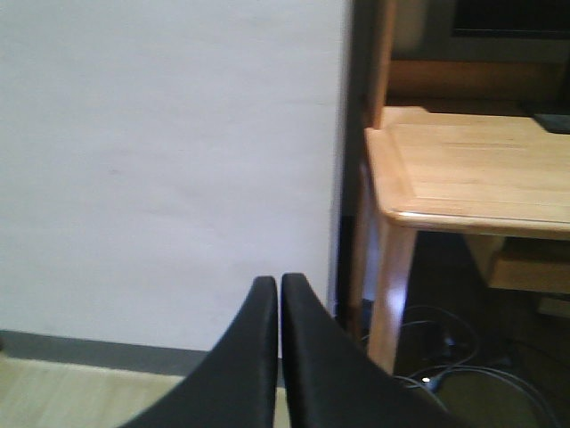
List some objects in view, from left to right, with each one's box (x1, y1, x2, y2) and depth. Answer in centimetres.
- black cable: [405, 305, 481, 391], 131.7 cm
- black cable: [430, 365, 562, 428], 119.7 cm

